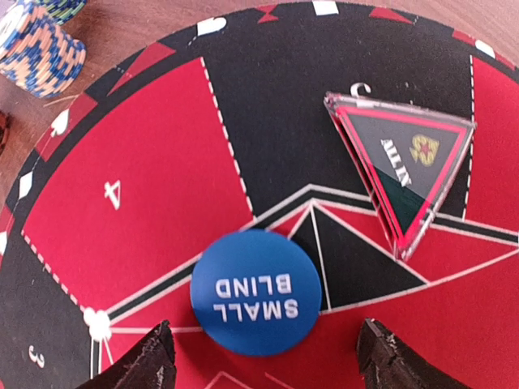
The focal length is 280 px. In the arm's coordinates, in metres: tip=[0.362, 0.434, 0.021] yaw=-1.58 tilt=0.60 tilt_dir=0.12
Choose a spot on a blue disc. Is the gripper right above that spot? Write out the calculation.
Blue disc: at (256, 296)
Going straight down, the gripper lands at: (268, 339)
Offset right in the picture: about -0.003 m
Offset up in the picture: about 0.018 m
Picture right, in the arm's axes = (cos(yaw), sin(yaw)) = (cos(-1.58), sin(-1.58)) = (-0.009, -1.000)
Picture up, in the arm's axes = (-sin(yaw), cos(yaw)) = (1.000, -0.009)
Move = offset right * picture right + offset up * picture up = -0.003 * (-0.009, -1.000) + 0.018 * (1.000, -0.009) = (0.018, 0.003) m
Goal = tip + move = (0.362, 0.434) + (0.018, 0.003) = (0.380, 0.437) m
Distance to move = sqrt(0.018^2 + 0.003^2) = 0.018 m
Lined up (within 0.02 m)? 0.018 < 0.02, so yes
